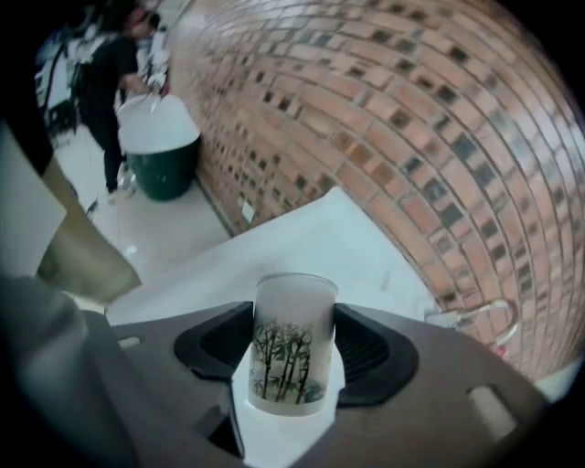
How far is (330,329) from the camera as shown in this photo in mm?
80

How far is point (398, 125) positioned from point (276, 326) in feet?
1.340

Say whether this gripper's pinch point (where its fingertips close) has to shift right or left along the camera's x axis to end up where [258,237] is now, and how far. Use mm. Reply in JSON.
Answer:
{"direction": "left", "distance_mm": 50}

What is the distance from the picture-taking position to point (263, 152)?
1.664 ft

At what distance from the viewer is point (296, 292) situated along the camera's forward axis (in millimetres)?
82

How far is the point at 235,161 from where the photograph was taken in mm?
656

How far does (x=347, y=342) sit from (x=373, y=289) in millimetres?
263

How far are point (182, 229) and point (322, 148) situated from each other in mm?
1145

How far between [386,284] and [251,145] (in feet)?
2.295

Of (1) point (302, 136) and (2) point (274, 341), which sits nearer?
(2) point (274, 341)

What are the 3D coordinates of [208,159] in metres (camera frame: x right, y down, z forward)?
(-0.630, -0.561, 0.861)

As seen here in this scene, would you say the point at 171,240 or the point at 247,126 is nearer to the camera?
the point at 247,126

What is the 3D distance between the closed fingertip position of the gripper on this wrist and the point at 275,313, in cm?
3.0

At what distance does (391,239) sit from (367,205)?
11.5 cm

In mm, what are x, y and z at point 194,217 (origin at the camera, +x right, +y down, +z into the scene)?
(-830, -149, 1009)

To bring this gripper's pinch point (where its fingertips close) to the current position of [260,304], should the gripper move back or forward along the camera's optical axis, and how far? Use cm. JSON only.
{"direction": "back", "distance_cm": 2.1}

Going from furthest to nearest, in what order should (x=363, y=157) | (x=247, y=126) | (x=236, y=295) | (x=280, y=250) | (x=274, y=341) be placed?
(x=247, y=126)
(x=363, y=157)
(x=280, y=250)
(x=236, y=295)
(x=274, y=341)

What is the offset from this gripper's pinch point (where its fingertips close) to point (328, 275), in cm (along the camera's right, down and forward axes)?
(7.4, 2.6, 15.2)

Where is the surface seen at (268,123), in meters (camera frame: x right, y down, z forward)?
(-0.095, -0.415, 0.433)

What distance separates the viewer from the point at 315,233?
0.955 ft

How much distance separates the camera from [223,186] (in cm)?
85.2

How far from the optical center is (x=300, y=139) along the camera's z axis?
0.388m

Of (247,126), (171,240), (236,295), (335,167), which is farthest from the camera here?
(171,240)

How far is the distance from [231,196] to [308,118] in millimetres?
663

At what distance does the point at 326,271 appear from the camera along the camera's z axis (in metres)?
0.260

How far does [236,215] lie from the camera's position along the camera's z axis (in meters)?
0.892

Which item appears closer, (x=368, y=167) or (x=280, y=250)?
(x=280, y=250)
